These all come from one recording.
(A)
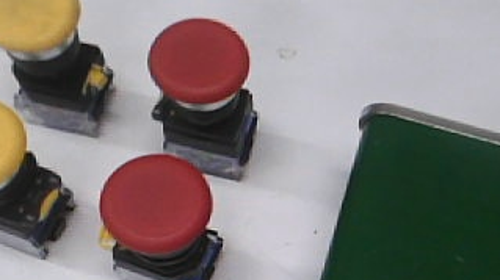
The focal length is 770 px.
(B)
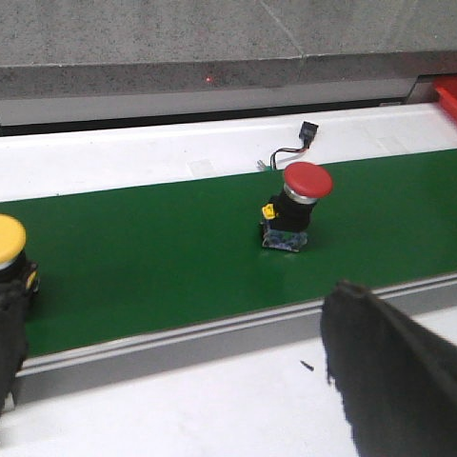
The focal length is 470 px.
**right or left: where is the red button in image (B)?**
right

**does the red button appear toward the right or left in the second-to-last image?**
left

